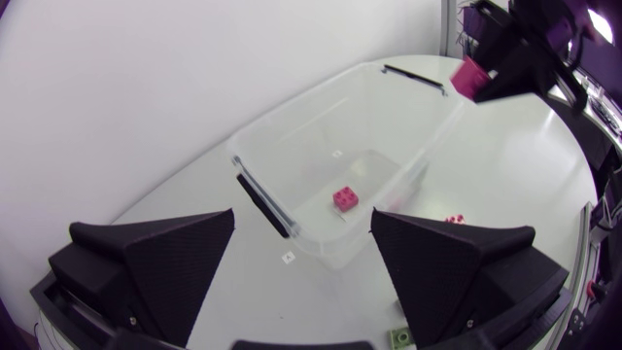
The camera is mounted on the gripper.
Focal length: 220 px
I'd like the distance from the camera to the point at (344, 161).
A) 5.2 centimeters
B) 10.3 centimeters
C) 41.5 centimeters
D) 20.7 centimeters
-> C
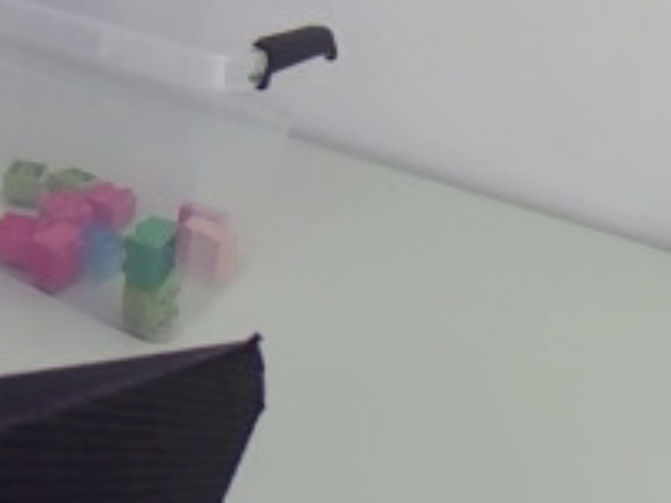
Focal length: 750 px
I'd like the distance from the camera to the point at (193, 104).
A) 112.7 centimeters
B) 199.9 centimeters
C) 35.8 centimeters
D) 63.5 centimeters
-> C
